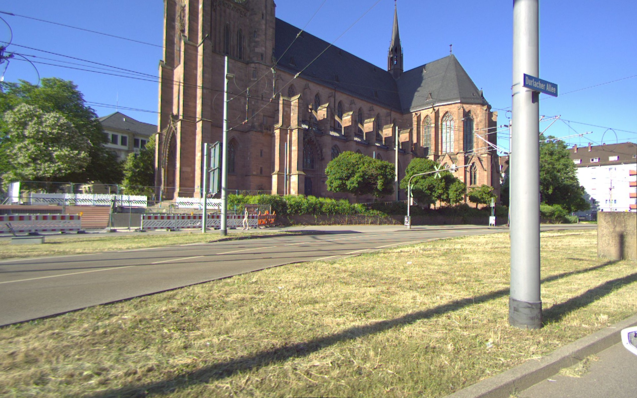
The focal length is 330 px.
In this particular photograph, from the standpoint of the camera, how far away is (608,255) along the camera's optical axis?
1143 cm

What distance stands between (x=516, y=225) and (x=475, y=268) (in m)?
5.41

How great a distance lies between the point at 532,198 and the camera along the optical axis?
398cm

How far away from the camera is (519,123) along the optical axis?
13.2 ft

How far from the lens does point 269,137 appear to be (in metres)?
45.1

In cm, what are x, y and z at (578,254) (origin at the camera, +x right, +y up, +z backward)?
(965, -191, -1225)

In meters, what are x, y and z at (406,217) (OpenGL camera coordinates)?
(8.72, -1.53, -33.36)

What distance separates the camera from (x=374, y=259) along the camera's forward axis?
34.6 feet

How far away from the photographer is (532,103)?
4.03m

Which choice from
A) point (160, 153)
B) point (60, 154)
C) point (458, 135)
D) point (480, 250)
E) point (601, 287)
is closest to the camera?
point (601, 287)

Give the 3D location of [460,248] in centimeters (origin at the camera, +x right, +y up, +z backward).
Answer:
(610, -196, -1424)

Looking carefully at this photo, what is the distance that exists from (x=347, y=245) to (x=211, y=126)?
32.2 meters

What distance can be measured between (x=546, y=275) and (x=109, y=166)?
5199cm

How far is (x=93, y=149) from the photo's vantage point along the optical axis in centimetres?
4564

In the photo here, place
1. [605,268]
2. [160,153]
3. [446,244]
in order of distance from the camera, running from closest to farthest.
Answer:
[605,268] → [446,244] → [160,153]

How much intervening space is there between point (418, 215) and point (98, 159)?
43412 mm

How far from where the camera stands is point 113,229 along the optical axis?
20.8m

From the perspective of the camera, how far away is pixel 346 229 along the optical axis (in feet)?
94.6

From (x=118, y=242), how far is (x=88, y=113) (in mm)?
44954

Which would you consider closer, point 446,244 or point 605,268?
point 605,268

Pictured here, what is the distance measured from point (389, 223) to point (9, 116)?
46.0m

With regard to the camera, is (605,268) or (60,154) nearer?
(605,268)

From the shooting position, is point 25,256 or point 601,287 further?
point 25,256
